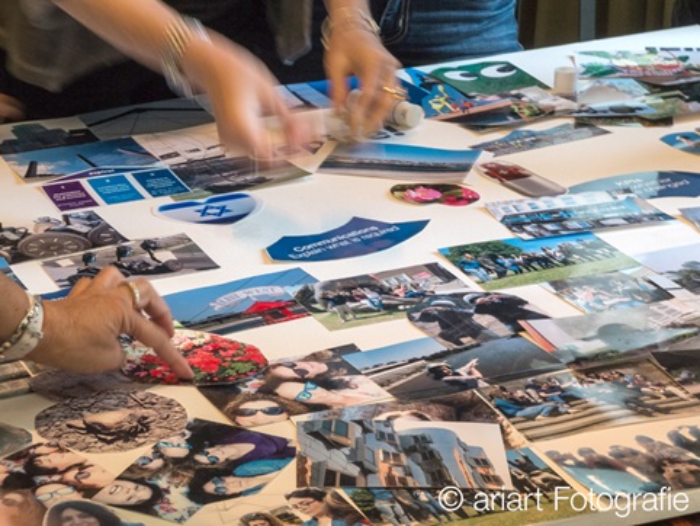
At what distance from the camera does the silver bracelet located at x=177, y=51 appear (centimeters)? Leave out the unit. 178
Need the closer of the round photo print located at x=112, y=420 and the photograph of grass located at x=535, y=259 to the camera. round photo print
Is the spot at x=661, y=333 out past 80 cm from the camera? Yes.
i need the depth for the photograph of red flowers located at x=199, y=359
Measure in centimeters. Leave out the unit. 165
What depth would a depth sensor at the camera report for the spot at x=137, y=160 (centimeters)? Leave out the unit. 208
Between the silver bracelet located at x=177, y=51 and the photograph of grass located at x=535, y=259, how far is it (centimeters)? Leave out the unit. 38
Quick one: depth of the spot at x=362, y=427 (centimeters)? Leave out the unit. 154
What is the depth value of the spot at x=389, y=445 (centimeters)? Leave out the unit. 152
